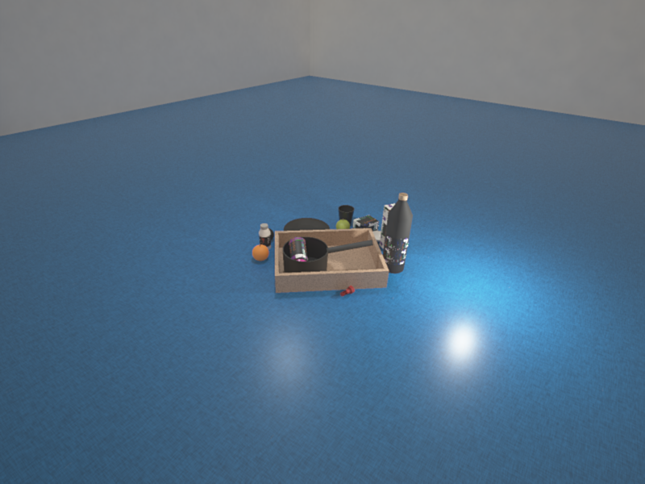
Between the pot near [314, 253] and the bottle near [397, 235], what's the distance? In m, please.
0.34
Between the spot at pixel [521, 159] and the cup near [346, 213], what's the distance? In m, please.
1.59
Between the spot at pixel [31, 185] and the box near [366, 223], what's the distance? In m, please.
1.80
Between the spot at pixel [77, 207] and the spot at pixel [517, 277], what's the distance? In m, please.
1.99
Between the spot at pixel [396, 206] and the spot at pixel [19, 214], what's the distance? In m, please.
1.72
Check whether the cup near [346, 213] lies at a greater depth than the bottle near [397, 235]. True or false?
true
